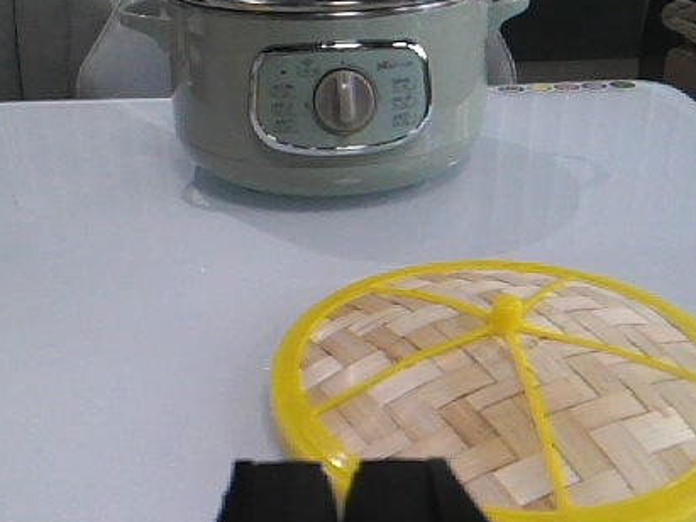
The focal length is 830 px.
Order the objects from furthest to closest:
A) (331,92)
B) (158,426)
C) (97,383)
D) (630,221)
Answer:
(630,221) > (331,92) > (97,383) > (158,426)

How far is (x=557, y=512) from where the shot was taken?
1.014 ft

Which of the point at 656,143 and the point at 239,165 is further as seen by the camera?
the point at 656,143

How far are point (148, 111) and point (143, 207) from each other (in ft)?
0.80

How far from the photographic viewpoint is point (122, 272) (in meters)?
0.53

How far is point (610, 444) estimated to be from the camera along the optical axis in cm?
33.4

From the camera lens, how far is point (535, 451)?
0.33 meters

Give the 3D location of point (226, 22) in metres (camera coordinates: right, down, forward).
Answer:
(-0.080, -0.155, 0.552)

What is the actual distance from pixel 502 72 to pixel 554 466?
0.65 metres

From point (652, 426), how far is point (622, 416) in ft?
0.04

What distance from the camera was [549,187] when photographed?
64.0 cm

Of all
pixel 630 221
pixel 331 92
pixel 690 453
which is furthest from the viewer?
pixel 630 221

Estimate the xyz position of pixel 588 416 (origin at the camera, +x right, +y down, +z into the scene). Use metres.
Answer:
(0.099, 0.064, 0.343)

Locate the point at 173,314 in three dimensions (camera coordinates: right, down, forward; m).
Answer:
(-0.102, 0.031, 0.482)

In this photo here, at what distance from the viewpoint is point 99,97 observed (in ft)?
2.98

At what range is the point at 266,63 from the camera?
21.51 inches

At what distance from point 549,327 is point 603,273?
0.471 feet

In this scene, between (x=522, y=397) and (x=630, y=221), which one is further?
(x=630, y=221)

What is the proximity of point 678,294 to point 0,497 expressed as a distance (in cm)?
37.8

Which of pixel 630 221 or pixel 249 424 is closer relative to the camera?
pixel 249 424

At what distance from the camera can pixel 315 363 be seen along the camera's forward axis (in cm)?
39.2

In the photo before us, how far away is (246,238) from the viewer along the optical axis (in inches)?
22.44

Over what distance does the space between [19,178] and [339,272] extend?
0.31 m
